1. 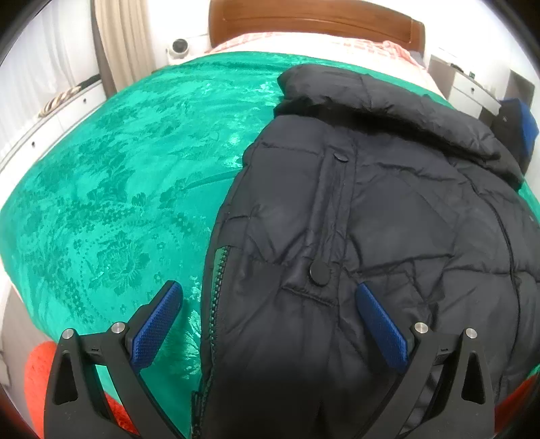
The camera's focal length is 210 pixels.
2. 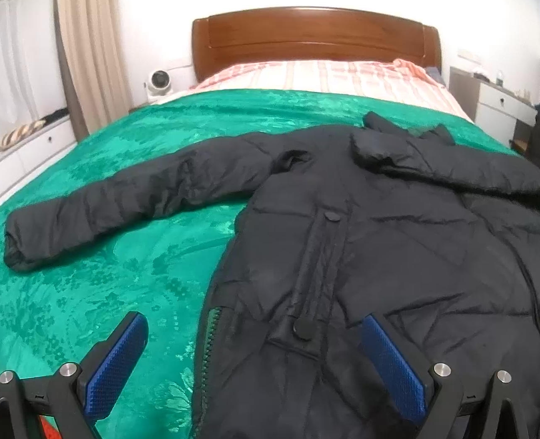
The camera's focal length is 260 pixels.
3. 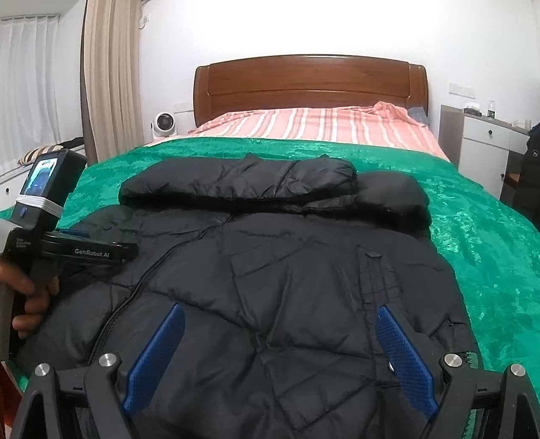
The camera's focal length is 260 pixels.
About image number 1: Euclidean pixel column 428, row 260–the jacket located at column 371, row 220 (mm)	45
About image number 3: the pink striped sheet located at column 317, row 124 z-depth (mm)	1384
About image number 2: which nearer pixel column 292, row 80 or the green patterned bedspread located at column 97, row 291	green patterned bedspread located at column 97, row 291
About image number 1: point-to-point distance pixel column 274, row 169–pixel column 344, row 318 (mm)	107
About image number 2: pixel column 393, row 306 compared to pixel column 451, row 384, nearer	pixel column 451, row 384
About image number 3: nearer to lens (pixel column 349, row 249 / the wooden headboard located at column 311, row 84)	pixel column 349, row 249
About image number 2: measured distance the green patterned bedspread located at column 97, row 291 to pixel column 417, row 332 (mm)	240
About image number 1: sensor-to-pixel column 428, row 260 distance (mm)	96
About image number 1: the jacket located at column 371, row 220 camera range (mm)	123
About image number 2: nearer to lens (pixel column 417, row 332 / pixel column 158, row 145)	pixel column 417, row 332
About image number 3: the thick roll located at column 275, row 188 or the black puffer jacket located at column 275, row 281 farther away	thick roll
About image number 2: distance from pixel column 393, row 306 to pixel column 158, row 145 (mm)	498
